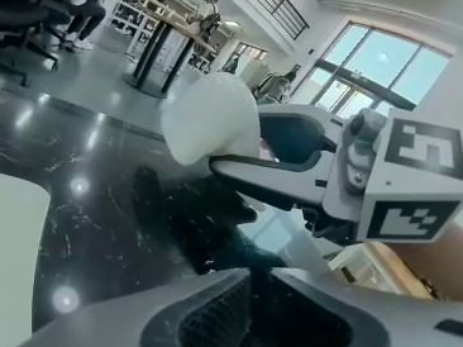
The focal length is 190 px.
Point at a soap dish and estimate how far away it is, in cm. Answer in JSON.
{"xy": [209, 120], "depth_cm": 13.7}
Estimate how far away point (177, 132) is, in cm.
13.6
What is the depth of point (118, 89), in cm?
147.6
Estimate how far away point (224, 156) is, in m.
0.158
